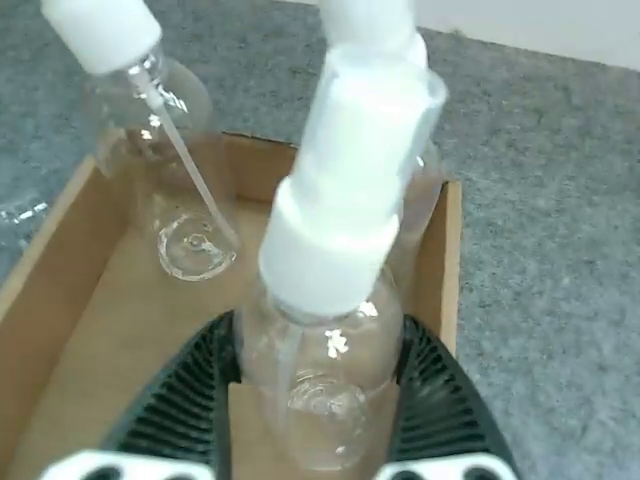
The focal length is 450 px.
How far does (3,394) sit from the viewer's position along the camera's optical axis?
0.510ft

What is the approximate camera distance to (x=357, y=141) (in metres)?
0.06

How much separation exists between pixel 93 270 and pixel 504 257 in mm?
190

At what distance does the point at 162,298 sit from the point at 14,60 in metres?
0.20

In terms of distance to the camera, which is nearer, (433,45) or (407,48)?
(407,48)

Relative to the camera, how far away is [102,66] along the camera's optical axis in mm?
115

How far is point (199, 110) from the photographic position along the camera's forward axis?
14.3cm

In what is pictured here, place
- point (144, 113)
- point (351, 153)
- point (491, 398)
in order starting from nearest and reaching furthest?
point (351, 153) < point (144, 113) < point (491, 398)

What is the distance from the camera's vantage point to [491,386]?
189mm

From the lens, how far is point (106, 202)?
198mm

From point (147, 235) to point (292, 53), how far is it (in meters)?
0.17

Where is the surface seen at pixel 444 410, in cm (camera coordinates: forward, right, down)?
(8.9, 2.2, 3.3)

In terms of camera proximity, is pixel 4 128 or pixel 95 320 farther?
pixel 4 128

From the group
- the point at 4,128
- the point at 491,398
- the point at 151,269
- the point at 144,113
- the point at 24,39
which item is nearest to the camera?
the point at 144,113

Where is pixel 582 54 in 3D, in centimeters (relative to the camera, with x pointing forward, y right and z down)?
(29.8, 16.6, -12.3)

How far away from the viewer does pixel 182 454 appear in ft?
0.24

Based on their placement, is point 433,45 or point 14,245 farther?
point 433,45

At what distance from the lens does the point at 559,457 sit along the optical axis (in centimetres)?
17.6

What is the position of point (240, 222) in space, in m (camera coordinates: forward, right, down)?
(0.222, -0.045, -0.009)

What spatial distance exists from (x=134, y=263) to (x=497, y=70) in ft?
0.80

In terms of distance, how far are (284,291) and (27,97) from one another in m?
0.26

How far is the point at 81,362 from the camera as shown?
0.18 meters

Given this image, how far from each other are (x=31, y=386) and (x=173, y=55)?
20.7 cm
